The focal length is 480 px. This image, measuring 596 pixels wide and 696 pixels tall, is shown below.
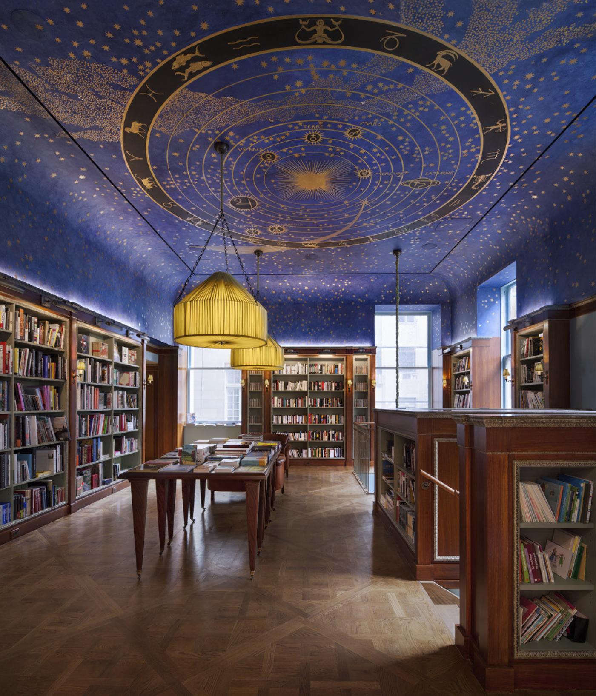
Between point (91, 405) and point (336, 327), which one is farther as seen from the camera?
point (336, 327)

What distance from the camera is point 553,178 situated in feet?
18.6

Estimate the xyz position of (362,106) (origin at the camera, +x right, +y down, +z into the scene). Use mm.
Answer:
(602, -2249, 4445)

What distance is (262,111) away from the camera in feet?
14.9

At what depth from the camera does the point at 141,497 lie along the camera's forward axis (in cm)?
424

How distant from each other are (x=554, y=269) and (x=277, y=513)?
4999 millimetres

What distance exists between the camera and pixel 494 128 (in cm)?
471

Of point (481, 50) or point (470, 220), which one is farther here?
point (470, 220)

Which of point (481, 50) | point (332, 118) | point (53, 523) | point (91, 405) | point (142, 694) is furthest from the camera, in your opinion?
point (91, 405)

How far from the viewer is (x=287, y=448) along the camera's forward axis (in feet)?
28.7

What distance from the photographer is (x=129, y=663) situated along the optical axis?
280 centimetres

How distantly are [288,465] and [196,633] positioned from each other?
6.80m

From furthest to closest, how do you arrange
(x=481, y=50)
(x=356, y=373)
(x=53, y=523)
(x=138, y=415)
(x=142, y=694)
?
(x=356, y=373) → (x=138, y=415) → (x=53, y=523) → (x=481, y=50) → (x=142, y=694)

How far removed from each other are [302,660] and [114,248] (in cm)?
682

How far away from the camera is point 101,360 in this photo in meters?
7.84

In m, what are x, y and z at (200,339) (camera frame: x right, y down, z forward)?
(-0.89, -0.08, 4.33)

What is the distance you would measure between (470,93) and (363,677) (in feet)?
14.9

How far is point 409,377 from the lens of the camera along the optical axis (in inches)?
477

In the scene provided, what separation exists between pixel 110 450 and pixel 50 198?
4.04 meters

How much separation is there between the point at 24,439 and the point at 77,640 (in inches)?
124

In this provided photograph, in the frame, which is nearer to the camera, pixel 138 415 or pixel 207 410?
pixel 138 415

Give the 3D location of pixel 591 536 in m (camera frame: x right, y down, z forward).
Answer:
(1.63, 1.04, 2.64)

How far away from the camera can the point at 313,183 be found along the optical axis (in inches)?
233
